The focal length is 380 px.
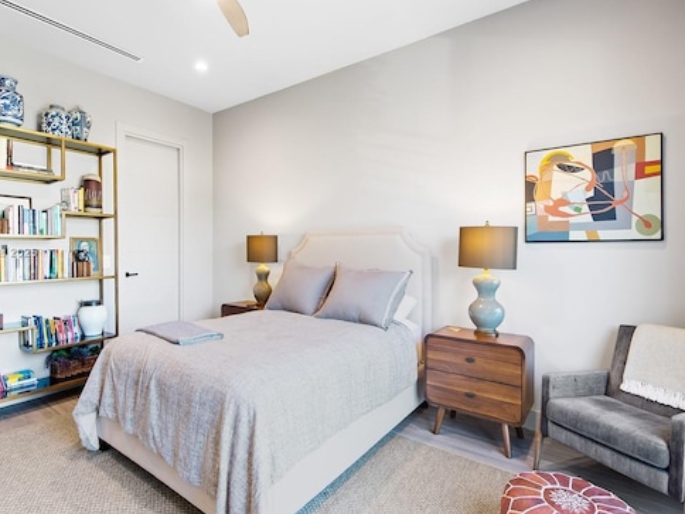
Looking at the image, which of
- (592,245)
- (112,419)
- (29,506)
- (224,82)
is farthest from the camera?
(224,82)

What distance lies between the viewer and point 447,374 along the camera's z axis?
8.64 feet

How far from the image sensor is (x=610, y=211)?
2539 mm

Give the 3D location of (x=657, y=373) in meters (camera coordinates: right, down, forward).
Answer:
(1.64, 0.61, 2.20)

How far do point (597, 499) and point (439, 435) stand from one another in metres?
1.16

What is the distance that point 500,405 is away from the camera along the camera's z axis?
2455mm

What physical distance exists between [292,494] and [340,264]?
78.3 inches

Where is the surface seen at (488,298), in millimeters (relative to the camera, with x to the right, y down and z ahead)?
(975, 279, 2711)

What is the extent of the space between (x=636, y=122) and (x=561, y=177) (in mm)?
474

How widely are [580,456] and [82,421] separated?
302 cm

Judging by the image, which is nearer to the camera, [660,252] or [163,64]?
[660,252]

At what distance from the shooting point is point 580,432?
206cm

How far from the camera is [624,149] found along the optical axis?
249 centimetres

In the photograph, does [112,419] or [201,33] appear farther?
[201,33]

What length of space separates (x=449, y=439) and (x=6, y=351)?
353 cm

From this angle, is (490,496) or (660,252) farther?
(660,252)

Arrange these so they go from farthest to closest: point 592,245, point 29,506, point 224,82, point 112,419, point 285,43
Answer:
point 224,82
point 285,43
point 592,245
point 112,419
point 29,506

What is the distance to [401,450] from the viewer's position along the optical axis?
2489 millimetres

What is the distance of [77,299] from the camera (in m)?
3.43

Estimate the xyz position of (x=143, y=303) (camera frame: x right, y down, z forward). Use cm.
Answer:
(-221, 52, 405)

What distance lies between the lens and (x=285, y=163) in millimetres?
4117

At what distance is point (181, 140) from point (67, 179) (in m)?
1.38

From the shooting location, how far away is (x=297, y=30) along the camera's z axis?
2.98 meters
